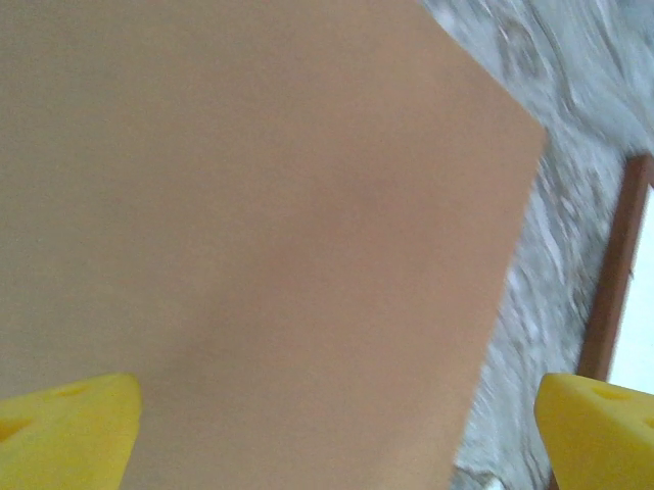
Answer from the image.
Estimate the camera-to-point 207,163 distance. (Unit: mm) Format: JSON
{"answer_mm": 169}
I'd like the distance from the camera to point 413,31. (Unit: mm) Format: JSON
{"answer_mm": 229}
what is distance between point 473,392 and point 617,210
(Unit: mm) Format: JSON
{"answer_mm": 209}
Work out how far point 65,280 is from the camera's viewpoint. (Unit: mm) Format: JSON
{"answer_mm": 142}
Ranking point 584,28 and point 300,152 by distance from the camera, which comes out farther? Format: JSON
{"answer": "point 584,28"}
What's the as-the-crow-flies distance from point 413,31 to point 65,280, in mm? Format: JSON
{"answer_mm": 215}
